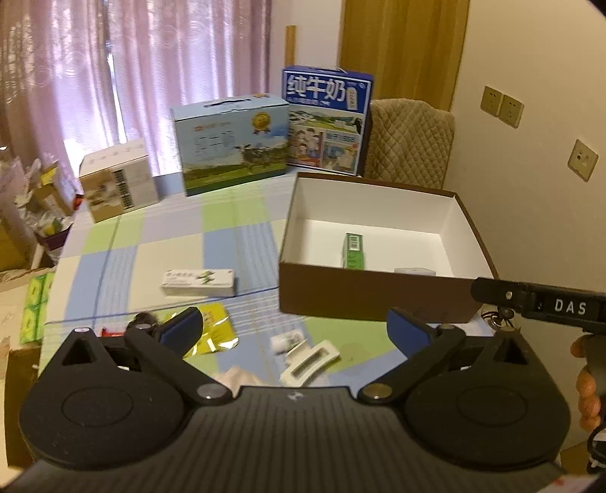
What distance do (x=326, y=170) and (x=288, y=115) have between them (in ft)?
0.66

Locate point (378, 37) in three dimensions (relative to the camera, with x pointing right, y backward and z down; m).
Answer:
(0.242, -0.645, -0.600)

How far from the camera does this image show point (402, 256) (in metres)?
0.55

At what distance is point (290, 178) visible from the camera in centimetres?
74.6

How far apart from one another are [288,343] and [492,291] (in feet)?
0.94

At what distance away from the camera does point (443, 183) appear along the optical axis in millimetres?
1042

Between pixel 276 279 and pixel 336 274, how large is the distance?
159 millimetres

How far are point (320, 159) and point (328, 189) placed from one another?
0.24 m

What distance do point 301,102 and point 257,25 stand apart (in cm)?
91.4

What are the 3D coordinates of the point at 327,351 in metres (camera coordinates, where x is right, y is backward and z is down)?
(0.044, -0.372, 0.152)

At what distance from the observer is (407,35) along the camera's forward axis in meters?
0.66

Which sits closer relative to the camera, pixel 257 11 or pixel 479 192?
pixel 479 192

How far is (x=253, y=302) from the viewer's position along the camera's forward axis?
459mm

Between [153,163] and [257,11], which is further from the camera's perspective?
[153,163]

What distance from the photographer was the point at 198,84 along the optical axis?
1298 millimetres

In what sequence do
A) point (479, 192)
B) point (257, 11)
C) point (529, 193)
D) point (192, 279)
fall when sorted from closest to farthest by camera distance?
point (192, 279) → point (529, 193) → point (479, 192) → point (257, 11)

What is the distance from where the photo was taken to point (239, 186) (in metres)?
0.71

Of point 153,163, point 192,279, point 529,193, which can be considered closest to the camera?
point 192,279

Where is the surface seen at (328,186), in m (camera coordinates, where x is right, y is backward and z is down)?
(0.064, -0.558, -0.111)

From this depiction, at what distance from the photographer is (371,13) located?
0.59m

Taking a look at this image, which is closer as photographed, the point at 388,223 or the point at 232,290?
the point at 232,290

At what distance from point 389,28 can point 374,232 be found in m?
0.62

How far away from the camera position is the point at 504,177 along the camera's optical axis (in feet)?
2.46
